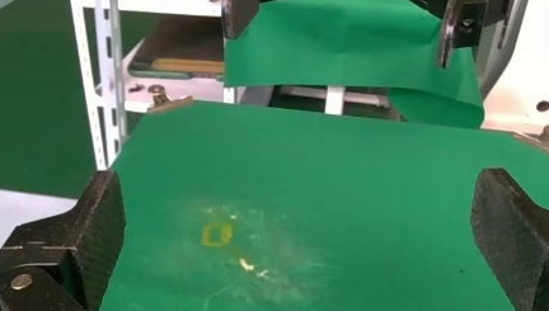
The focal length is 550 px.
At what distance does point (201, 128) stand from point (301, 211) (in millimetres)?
200

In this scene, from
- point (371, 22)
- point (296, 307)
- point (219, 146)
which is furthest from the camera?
point (371, 22)

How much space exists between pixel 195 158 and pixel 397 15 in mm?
767

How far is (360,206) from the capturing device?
629 millimetres

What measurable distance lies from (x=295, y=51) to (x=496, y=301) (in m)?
0.904

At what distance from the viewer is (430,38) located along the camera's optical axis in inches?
50.47

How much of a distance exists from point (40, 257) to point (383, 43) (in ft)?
4.119

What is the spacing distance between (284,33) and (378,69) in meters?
0.240

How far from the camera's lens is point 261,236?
0.576 metres

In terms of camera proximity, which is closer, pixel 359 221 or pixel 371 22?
pixel 359 221

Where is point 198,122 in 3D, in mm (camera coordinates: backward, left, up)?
(-745, 102, 45)

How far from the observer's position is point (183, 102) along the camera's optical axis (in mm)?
785

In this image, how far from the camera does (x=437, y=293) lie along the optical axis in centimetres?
53.1

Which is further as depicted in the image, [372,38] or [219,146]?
[372,38]

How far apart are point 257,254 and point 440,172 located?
0.273m

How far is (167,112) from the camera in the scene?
29.90 inches

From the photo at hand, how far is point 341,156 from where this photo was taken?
704 mm

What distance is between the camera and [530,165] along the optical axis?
721mm

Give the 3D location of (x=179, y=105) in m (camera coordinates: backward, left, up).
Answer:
(-0.775, 0.134, 0.070)

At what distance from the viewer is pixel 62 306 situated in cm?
9.9

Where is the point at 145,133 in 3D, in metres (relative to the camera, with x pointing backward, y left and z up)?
(-0.712, 0.167, 0.028)

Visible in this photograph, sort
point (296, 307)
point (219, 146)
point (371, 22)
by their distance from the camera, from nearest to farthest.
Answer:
point (296, 307), point (219, 146), point (371, 22)
